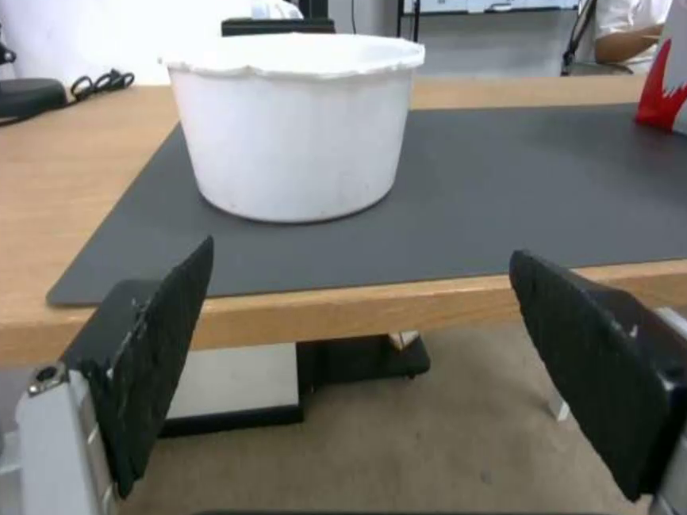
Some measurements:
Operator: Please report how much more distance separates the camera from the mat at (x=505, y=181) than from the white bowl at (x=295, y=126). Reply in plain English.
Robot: With the white bowl at (x=295, y=126) set to zero depth, the mat at (x=505, y=181) sits at 13.1 cm.
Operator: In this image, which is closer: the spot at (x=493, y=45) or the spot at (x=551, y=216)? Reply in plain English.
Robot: Between the spot at (x=493, y=45) and the spot at (x=551, y=216), the lens is nearest to the spot at (x=551, y=216).
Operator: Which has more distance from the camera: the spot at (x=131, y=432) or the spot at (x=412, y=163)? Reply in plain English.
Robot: Of the spot at (x=412, y=163) and the spot at (x=131, y=432), the more remote from the camera is the spot at (x=412, y=163).
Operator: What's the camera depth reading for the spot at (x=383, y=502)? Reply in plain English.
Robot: The distance between the lens and the spot at (x=383, y=502) is 100.9 cm.
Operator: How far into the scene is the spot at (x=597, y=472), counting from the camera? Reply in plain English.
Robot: The spot at (x=597, y=472) has a depth from the camera of 109.4 cm.
